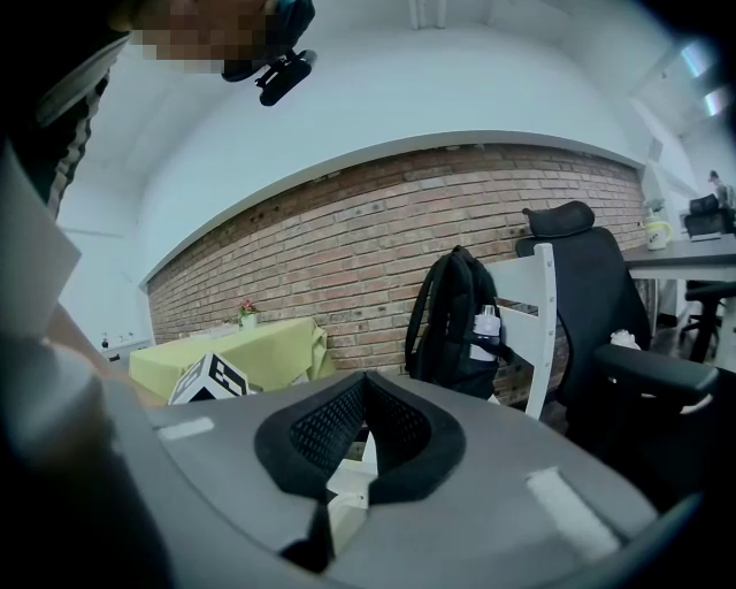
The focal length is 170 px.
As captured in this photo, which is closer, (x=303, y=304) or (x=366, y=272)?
(x=366, y=272)

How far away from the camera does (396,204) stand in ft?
2.42

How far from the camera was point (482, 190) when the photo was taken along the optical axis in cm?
65.8

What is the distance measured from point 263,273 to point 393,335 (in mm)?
768

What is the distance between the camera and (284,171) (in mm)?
693

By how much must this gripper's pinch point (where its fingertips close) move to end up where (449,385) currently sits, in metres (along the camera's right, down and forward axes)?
(0.212, 0.198, 0.283)

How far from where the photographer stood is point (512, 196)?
62.8 centimetres

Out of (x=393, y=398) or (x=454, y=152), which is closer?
(x=393, y=398)

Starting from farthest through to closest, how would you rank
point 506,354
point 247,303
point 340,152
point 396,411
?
point 247,303, point 340,152, point 506,354, point 396,411

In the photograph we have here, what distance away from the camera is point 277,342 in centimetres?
54.7

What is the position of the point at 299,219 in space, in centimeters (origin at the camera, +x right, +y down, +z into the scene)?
(-36.0, -35.9, 83.1)

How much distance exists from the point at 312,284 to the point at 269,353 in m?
0.41

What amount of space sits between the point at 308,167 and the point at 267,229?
1.383 feet

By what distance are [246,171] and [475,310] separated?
1.23 m

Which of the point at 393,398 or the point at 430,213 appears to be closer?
the point at 393,398

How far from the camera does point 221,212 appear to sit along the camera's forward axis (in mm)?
782

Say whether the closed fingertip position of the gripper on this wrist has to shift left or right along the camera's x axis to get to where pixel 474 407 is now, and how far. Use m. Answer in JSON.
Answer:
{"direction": "right", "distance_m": 0.053}

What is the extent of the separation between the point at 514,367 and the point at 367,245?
921 millimetres

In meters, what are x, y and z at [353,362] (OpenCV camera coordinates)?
(-0.075, 0.360, 0.798)

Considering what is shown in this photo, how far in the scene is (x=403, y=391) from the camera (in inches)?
3.16

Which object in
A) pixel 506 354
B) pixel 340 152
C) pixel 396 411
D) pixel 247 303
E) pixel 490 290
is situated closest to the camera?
pixel 396 411

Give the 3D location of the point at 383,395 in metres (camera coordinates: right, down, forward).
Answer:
(0.008, 0.057, 0.084)

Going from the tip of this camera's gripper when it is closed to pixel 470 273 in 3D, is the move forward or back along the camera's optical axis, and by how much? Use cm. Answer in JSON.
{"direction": "forward", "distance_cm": 30.7}

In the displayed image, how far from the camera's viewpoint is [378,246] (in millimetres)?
759

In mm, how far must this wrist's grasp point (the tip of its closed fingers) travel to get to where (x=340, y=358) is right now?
771

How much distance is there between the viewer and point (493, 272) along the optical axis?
424 mm

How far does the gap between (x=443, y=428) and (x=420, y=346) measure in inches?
19.32
